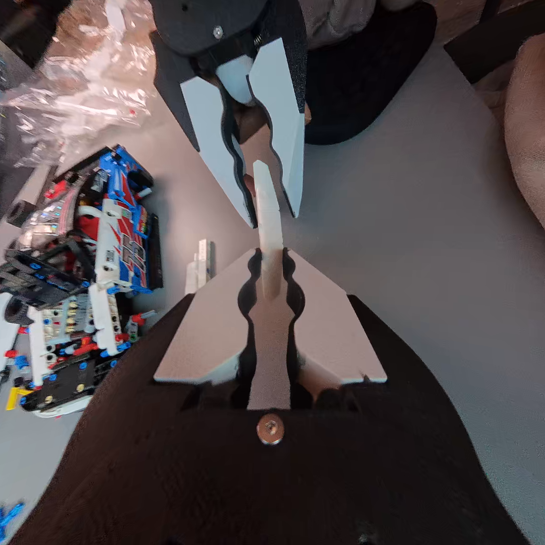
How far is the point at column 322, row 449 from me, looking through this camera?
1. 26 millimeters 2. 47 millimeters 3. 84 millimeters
2.

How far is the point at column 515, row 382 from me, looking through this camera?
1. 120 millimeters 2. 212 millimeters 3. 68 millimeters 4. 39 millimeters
1.

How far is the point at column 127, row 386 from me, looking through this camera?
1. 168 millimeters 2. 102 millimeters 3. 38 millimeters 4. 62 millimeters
4.

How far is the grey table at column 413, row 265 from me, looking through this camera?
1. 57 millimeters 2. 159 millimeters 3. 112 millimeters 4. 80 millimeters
2.

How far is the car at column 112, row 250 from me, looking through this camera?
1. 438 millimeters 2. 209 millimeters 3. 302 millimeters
2.

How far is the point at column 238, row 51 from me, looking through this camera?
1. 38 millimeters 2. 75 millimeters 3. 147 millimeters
3.

